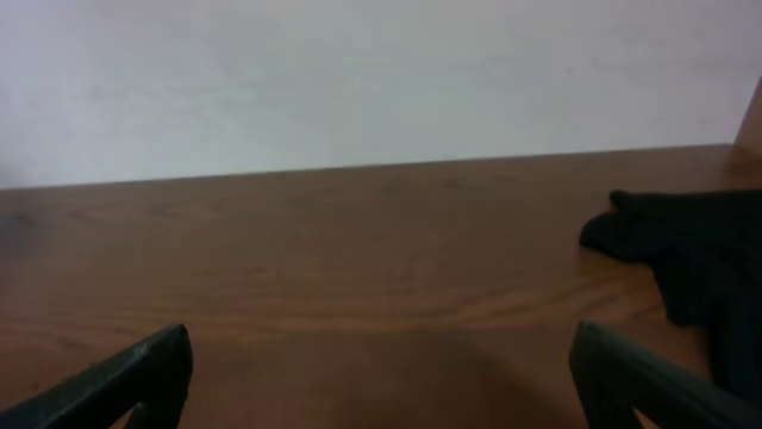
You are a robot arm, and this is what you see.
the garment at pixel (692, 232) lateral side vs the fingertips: Right.
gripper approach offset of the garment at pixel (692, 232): 26 cm.
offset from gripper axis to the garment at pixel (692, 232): 30 cm to the right, 10 cm down.
